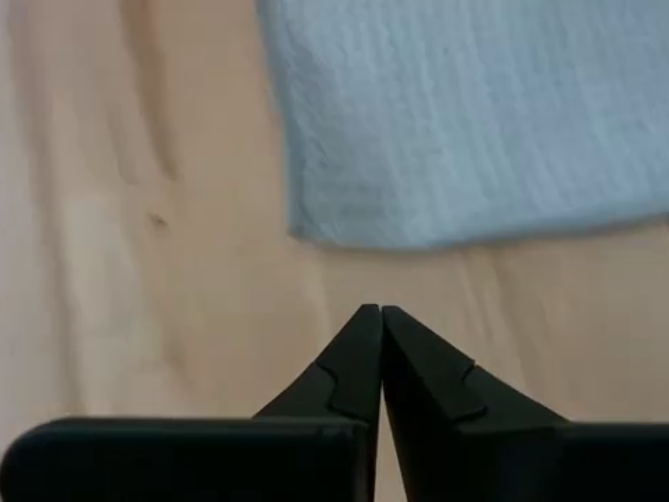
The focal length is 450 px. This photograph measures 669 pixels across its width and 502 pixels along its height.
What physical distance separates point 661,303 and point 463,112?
10.0 cm

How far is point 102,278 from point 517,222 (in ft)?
0.481

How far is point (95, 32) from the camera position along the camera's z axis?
17.3 centimetres

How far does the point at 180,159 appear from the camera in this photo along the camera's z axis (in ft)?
0.542

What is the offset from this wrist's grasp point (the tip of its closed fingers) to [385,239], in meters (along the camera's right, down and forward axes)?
(0.005, -0.024, 0.049)

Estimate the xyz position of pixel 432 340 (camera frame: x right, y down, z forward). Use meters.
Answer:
(0.018, 0.017, 0.083)

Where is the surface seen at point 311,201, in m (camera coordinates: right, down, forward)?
(-0.008, -0.017, 0.159)

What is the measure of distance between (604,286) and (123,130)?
7.24 inches

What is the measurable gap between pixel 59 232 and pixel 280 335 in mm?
86

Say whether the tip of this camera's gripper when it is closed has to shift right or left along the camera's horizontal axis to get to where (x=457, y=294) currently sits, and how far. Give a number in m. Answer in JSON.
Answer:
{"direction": "right", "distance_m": 0.030}

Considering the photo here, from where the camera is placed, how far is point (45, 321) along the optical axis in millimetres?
152

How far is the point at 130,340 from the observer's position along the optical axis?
15.2 centimetres

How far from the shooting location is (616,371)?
152 millimetres

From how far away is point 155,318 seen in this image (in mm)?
153

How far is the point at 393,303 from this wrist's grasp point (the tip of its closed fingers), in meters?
0.046

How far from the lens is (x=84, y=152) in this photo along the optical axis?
0.165m

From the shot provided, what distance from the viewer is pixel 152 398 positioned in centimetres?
14.7

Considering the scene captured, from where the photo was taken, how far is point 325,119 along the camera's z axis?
6.49 inches

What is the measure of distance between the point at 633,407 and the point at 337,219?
12.0cm

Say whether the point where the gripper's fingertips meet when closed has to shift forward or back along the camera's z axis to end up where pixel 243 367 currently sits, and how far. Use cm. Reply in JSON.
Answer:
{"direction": "forward", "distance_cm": 4.1}

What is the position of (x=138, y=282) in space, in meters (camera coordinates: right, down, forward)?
(-0.067, 0.011, 0.156)

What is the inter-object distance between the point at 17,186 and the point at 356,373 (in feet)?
0.500
